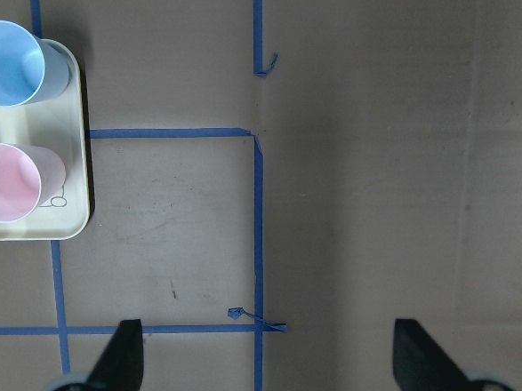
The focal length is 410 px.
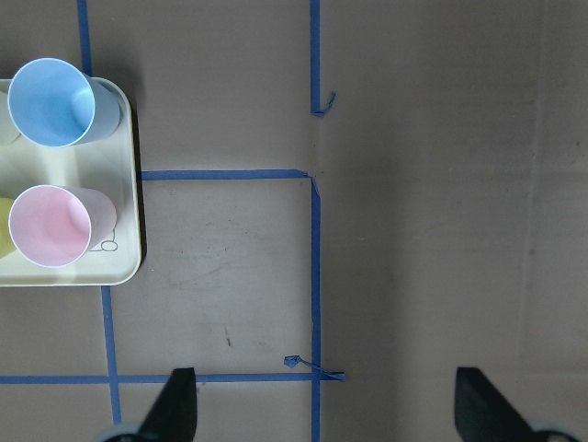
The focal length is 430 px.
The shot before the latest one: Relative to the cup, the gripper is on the right.
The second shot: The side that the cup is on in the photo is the left.
